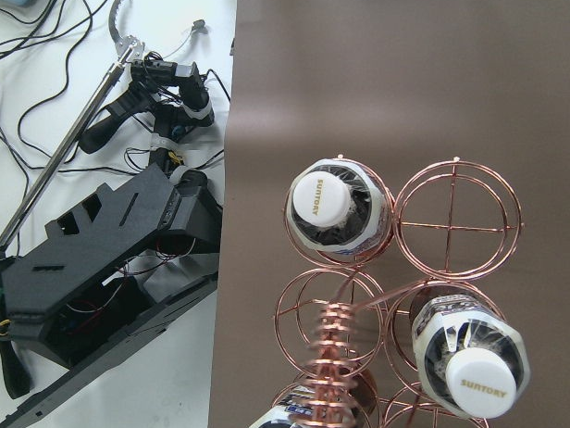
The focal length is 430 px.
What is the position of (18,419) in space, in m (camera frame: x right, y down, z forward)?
(-0.348, 0.268, 0.554)

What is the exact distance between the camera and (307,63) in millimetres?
525

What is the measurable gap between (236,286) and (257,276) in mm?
30

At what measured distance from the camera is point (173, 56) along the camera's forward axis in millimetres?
679

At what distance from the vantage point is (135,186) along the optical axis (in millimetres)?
572

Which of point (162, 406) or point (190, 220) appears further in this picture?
point (162, 406)

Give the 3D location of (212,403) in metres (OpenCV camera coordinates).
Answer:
(-0.089, 0.232, 0.524)

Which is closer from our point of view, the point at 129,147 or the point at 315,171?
the point at 315,171

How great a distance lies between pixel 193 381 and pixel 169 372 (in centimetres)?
4.1

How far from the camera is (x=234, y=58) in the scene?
54.8 cm

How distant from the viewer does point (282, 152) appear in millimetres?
525

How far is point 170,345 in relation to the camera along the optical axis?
0.652 m

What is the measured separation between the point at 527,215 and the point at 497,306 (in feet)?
0.332

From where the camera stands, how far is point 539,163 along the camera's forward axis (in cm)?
45.7

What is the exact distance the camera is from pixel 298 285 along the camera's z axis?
0.510 metres

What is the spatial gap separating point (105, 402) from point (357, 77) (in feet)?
2.013

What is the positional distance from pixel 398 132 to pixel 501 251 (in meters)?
0.170

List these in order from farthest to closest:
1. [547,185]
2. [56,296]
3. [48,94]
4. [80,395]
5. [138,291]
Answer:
[48,94] > [80,395] > [138,291] > [56,296] > [547,185]

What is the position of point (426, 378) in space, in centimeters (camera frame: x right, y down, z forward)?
(9.4, 10.9, 28.6)

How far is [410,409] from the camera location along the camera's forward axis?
469mm

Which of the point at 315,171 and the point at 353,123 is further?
the point at 353,123

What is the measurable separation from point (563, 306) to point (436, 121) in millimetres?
234

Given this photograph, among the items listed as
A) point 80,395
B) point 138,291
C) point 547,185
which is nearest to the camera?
point 547,185
